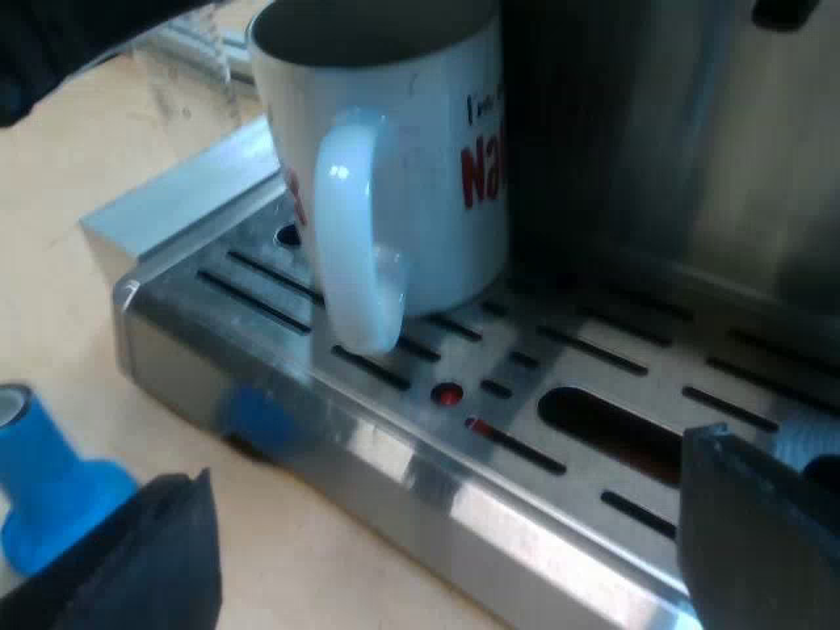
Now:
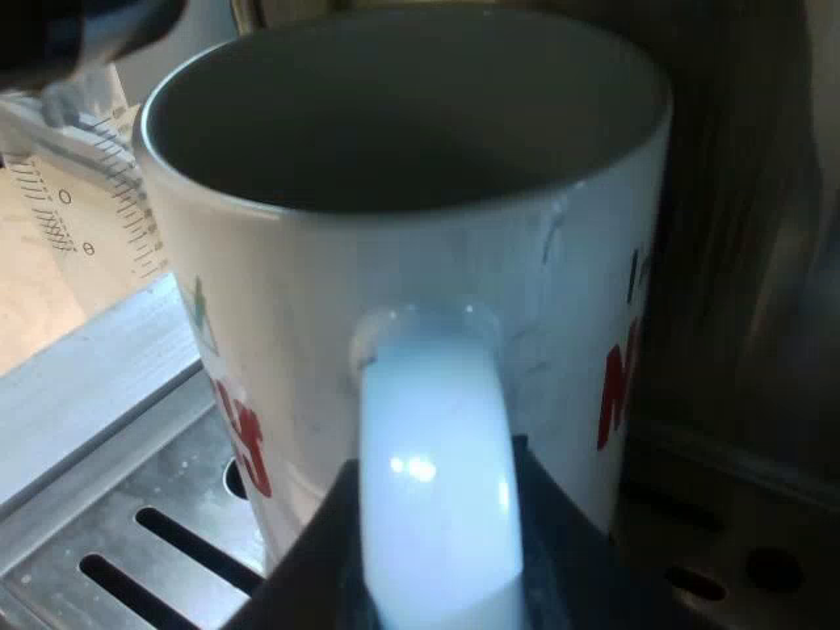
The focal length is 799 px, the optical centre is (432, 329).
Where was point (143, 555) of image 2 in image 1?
[229, 272]
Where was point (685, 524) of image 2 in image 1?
[528, 262]
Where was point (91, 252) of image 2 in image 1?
[189, 115]
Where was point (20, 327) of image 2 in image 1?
[133, 175]
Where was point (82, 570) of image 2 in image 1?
[196, 277]
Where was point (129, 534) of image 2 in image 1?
[221, 263]
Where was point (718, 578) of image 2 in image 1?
[537, 285]
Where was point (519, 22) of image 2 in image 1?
out of view
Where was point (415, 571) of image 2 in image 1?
[345, 191]
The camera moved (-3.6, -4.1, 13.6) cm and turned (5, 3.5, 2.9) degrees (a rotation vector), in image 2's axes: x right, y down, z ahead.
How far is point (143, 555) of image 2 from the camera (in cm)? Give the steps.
Match in image 1: (229, 272)
Lens distortion: small
Corrected for the turn = (229, 272) rotated by (-5, -3.5, -2.9) degrees = (176, 353)
Shift in y = 353 - 555 = -202 px
Pixels from centre = 353 - 329 = 24 px
Depth = (focal length · move down - pixels from centre · move ahead) / shift = (799 · (-4.1) - 24 · 13.6) / (-202) = (-3275.9 - 326.4) / (-202) = -3602.3 / (-202) = 17.8 cm
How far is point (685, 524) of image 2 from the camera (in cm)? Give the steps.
Match in image 1: (528, 262)
Lens distortion: small
Corrected for the turn = (528, 262) rotated by (-5, -3.5, -2.9) degrees = (477, 329)
Shift in x = 477 - 685 = -208 px
Pixels from centre = 477 - 432 = 45 px
Depth = (focal length · move right - pixels from centre · move ahead) / shift = (799 · (-3.6) - 45 · 13.6) / (-208) = (-2876.4 - 612) / (-208) = -3488.4 / (-208) = 16.8 cm
